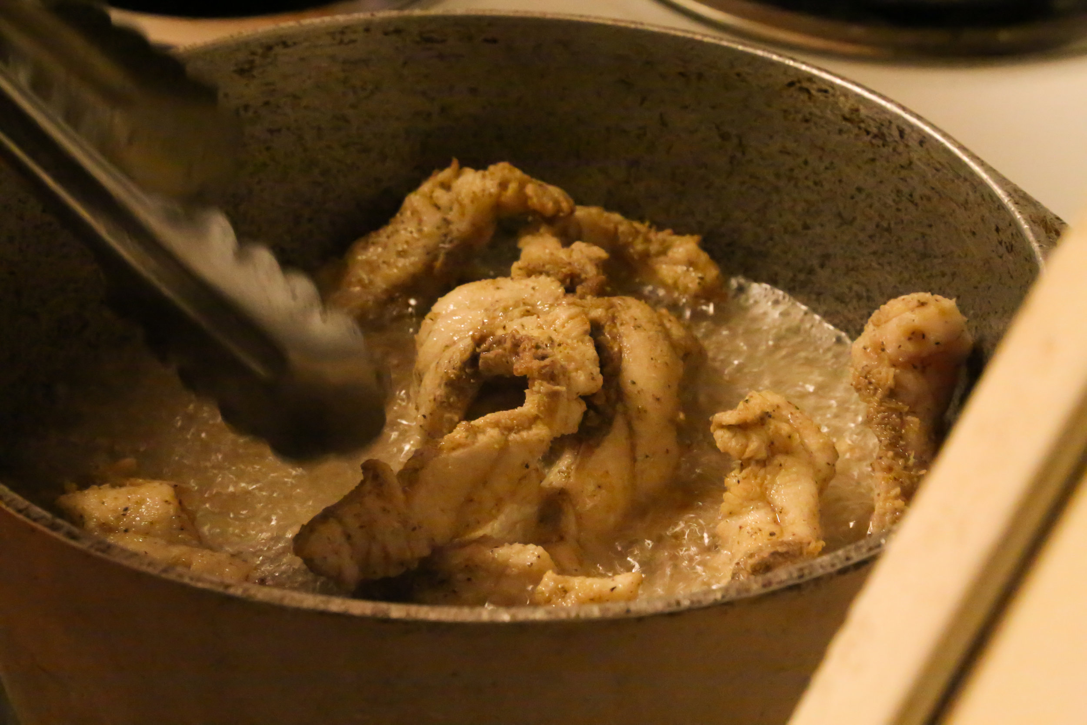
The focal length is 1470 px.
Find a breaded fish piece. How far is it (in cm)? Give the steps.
Pixel: (438, 237)
Endpoints: (331, 302), (531, 178)
Span in the image = √((531 − 331)² + (302 − 178)²) = 235 px
Actual span ≈ 6.2 cm
Distance from the camera = focal length × actual span ÷ span in the image = 1470 × 6.2 ÷ 235 = 38.8 cm
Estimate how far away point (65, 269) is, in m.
0.368
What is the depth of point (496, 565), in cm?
29.9
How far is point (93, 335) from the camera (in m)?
0.379
